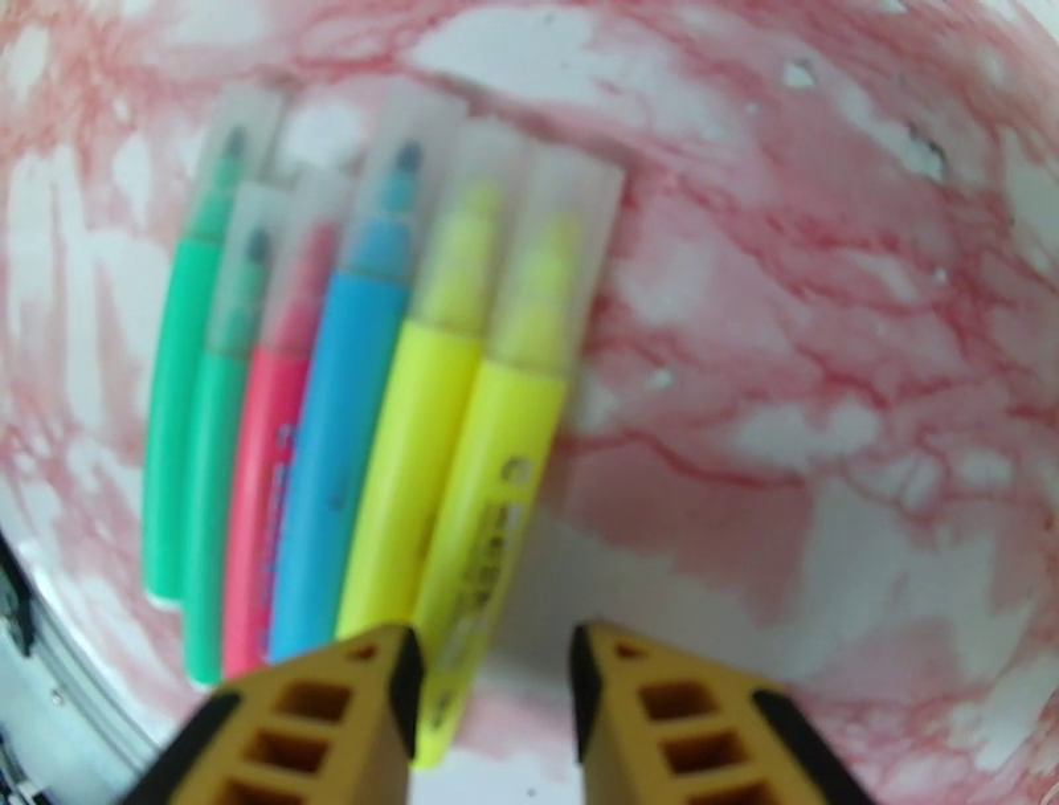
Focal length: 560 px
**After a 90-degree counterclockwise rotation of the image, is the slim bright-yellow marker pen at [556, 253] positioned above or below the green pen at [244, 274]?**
above

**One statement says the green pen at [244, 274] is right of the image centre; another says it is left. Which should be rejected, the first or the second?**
the first

